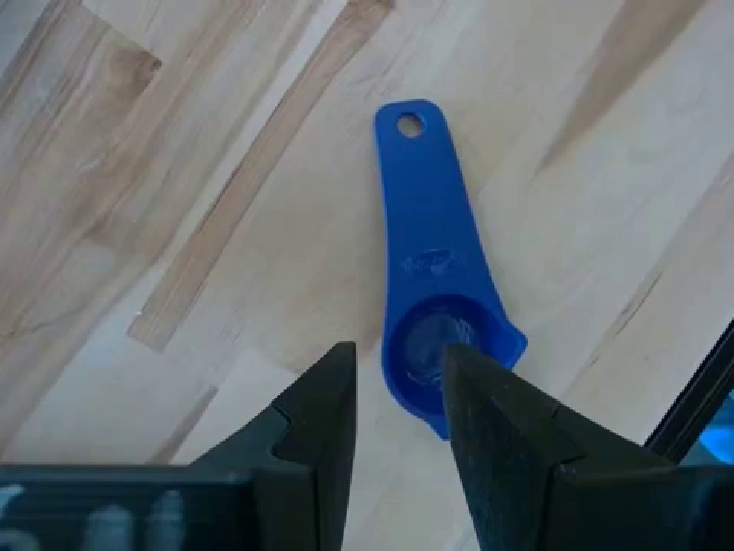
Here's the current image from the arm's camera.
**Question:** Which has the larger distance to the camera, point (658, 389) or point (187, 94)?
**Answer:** I'd go with point (658, 389).

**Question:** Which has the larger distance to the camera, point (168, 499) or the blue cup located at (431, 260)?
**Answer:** I'd go with the blue cup located at (431, 260).

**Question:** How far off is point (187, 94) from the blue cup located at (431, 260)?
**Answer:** approx 11.6 centimeters

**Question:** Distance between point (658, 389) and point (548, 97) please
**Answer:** About 14.8 centimeters apart.

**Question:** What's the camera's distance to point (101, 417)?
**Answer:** Maybe 20.4 centimeters.

